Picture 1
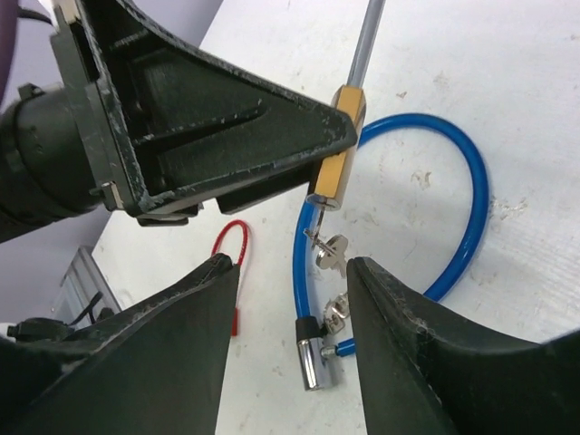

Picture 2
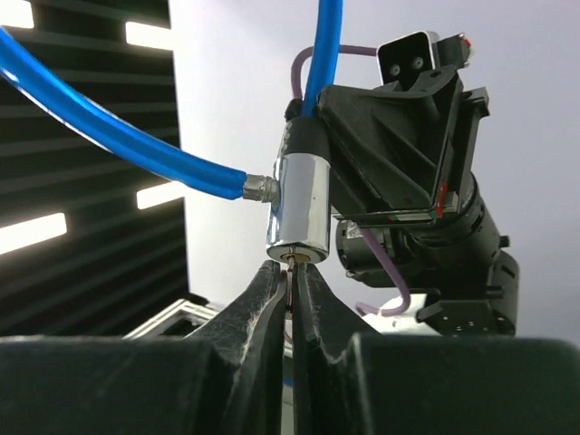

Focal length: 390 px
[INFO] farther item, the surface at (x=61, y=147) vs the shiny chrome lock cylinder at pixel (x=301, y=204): the surface at (x=61, y=147)
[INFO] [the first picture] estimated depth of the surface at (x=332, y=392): 0.333 m
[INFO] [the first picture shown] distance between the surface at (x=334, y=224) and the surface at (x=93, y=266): 0.508 m
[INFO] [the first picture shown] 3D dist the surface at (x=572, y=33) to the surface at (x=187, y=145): 0.313 m
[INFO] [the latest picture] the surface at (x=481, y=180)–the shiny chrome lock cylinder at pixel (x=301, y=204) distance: 0.576 m
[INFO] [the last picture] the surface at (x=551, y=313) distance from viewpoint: 0.649 m
